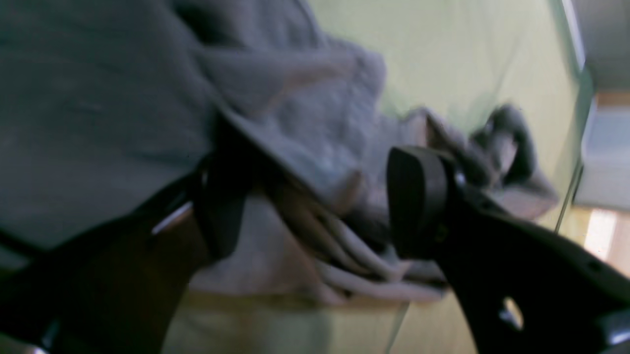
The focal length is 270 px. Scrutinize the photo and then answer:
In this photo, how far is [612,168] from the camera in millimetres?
521

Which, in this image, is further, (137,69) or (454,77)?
(454,77)

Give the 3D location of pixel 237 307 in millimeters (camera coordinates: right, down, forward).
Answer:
(-48, 75, 157)

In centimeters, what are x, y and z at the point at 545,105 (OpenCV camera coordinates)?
(34.1, -11.2, 40.1)

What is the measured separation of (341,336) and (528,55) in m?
0.414

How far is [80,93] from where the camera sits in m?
0.095

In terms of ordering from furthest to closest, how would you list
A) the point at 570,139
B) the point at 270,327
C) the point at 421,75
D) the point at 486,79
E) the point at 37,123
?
the point at 570,139
the point at 486,79
the point at 421,75
the point at 270,327
the point at 37,123

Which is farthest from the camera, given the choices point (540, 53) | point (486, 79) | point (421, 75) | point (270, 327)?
point (540, 53)

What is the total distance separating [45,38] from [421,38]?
0.232 m

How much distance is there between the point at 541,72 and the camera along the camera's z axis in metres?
0.382

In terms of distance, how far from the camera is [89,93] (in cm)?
9.6

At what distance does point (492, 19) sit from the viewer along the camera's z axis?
0.287 m

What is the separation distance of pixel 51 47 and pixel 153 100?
36mm

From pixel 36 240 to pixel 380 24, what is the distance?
0.219m

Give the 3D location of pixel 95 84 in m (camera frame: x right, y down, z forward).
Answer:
(-0.082, -0.035, 0.096)

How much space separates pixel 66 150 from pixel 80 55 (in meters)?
0.034

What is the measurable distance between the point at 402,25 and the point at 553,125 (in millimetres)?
390

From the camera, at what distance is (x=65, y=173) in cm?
9.6

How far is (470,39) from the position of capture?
0.865ft

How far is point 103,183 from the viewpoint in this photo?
0.101 metres

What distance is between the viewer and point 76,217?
0.097m

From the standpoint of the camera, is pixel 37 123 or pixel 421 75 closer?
pixel 37 123

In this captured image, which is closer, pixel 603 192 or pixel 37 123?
pixel 37 123
